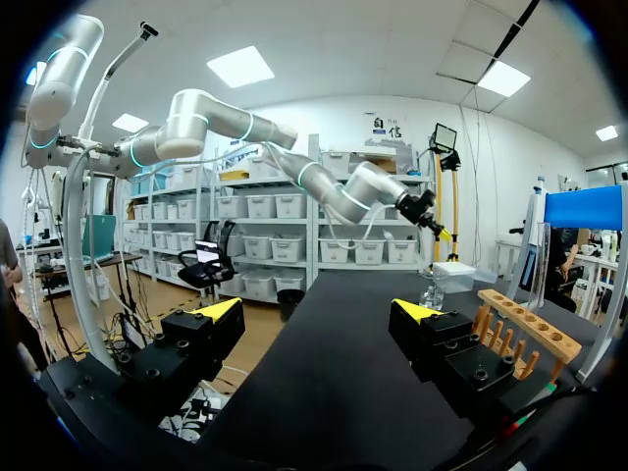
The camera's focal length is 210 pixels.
Operator: What's the range from the camera to the point at (x=422, y=100)? [m]
Robot: That's 2.15m.
Operator: what is distance of the point at (x=333, y=125) to the camera
[m]
Robot: Around 2.39m.
Operator: For this image, determine the depth of the point at (x=200, y=218). [m]
Robot: It's 2.21m away.
Operator: Determine whether the point at (x=266, y=169) is positioned farther from the camera than the point at (x=270, y=233).
Robot: No
Operator: how far away is the point at (x=335, y=107) from the camera in this shot
[m]
Robot: It's roughly 2.37m from the lens.
Operator: The point at (x=219, y=205) closer than 3m to the lens?
Robot: Yes
Operator: how far apart the point at (x=270, y=233) and the point at (x=200, y=218)
[m]
Robot: Close to 0.89m.
